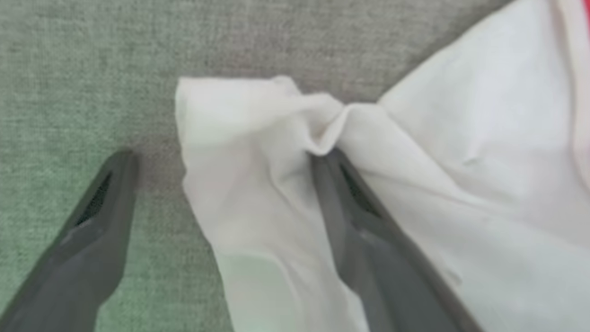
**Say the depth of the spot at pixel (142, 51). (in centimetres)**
8.6

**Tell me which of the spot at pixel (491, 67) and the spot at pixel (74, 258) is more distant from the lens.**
spot at pixel (491, 67)

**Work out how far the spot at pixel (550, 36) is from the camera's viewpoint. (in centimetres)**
9.6

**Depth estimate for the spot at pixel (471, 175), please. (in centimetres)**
10.1

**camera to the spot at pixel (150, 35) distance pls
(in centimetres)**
8.5

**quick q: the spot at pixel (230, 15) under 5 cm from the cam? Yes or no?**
No.

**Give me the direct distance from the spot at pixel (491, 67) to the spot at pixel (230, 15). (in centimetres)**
5.5

